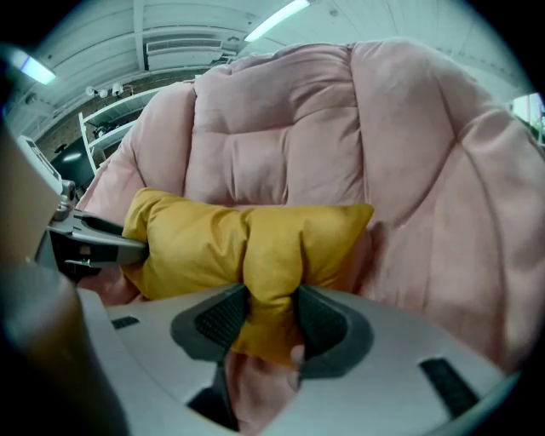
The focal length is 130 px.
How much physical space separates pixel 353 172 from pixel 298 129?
0.112 m

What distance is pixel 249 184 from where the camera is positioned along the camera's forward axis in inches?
8.39

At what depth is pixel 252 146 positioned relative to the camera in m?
0.208

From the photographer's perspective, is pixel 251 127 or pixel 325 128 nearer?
pixel 325 128

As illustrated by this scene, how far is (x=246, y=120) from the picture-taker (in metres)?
0.203

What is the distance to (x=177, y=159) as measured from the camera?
227 millimetres

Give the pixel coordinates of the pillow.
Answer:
(264,255)

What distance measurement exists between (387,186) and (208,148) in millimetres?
297

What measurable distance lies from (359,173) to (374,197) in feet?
0.122

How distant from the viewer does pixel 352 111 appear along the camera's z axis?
0.146m

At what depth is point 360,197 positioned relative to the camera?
5.53 inches

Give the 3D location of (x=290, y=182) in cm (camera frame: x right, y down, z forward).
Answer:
(2.5, -5.7, 18.7)

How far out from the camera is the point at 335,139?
15.4 cm

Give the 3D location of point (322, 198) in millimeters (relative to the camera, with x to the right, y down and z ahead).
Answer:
(62, -28, 159)

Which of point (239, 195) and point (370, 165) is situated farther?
point (239, 195)

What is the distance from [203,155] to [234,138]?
0.071 m

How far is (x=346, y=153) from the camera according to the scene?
14.8cm
